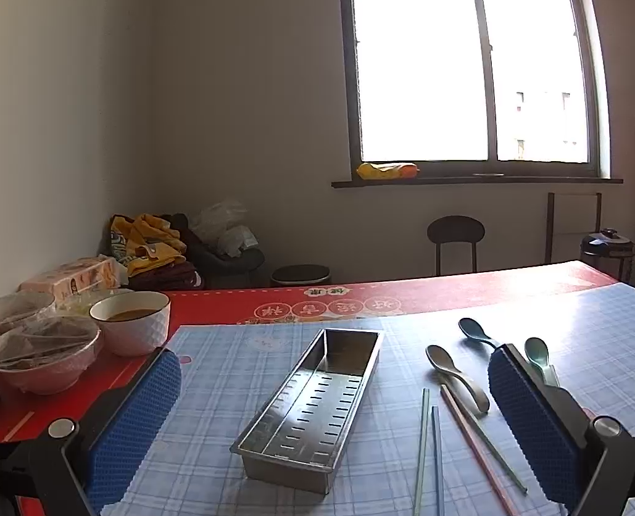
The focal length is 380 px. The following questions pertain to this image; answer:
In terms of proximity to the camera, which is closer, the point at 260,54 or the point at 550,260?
the point at 260,54

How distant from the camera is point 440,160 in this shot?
165.4 cm

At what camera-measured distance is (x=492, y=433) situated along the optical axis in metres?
0.34

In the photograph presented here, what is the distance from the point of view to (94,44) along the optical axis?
936 millimetres

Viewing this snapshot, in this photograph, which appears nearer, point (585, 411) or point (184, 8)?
point (585, 411)

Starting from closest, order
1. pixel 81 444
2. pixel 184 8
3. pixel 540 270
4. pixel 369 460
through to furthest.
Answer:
pixel 81 444 → pixel 369 460 → pixel 540 270 → pixel 184 8

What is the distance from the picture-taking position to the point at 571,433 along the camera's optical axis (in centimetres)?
6.3

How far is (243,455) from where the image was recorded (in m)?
0.30

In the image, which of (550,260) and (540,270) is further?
(550,260)

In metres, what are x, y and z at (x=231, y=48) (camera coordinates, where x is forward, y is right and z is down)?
(1.404, -0.371, -0.878)

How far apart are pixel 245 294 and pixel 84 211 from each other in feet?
1.95

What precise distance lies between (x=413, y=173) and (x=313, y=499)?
1.40 m

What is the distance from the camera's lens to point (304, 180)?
5.044ft

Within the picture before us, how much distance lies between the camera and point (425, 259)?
63.22 inches

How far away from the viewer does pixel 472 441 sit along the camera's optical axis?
1.099 ft

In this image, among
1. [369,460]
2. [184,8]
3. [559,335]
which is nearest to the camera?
[369,460]

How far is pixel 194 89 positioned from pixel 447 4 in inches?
50.00

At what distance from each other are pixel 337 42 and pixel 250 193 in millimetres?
742

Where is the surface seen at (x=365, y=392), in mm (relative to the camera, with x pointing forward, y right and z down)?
(435, 57, 161)

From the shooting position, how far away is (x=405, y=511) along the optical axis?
0.27m

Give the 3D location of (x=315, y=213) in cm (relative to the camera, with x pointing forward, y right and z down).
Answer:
(156.3, -1.1, -18.4)

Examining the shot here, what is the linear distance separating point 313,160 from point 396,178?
0.35 metres

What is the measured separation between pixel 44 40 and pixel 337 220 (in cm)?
127.0
